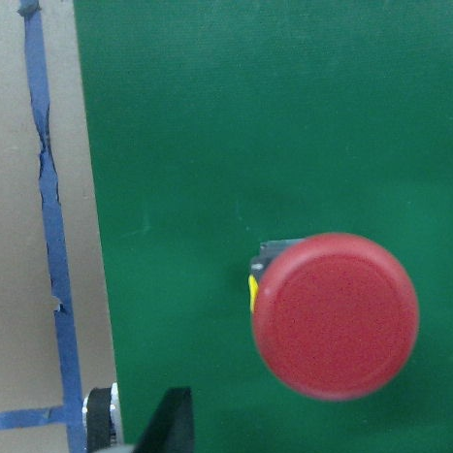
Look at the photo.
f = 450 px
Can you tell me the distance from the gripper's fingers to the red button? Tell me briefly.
It measures 44 millimetres.
